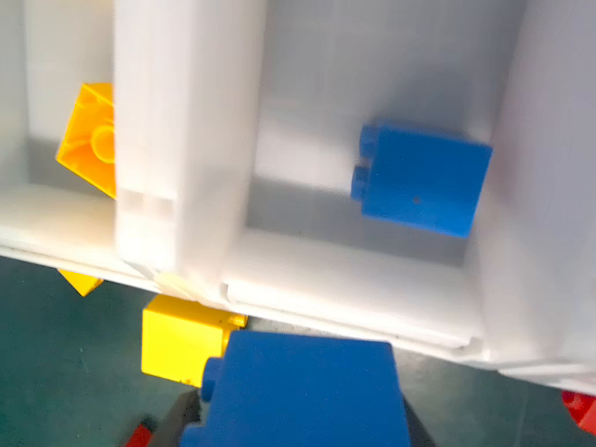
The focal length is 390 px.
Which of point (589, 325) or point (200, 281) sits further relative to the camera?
point (200, 281)

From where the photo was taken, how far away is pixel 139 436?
235 millimetres

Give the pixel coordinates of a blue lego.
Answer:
[299,439]

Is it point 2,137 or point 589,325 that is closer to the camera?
point 589,325

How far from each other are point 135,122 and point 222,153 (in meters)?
0.04

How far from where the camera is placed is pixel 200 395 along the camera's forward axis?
3.76 inches

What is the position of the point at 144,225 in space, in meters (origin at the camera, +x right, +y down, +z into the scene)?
(-0.044, 0.000, 0.110)

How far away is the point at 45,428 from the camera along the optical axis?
25.4 cm

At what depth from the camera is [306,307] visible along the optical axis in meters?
0.15

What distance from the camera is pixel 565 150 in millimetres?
120

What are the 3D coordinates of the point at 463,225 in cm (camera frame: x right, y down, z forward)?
(5.9, 0.0, 14.5)

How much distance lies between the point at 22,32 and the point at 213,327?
0.15 meters

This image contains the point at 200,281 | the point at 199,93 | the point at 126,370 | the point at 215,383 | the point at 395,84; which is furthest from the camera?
the point at 126,370

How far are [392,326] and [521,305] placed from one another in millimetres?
43

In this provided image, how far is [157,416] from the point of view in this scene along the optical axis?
23.8 cm

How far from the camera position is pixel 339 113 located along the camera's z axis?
167 mm

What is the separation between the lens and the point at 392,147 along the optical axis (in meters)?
0.14

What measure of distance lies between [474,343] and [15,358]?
25.9 centimetres
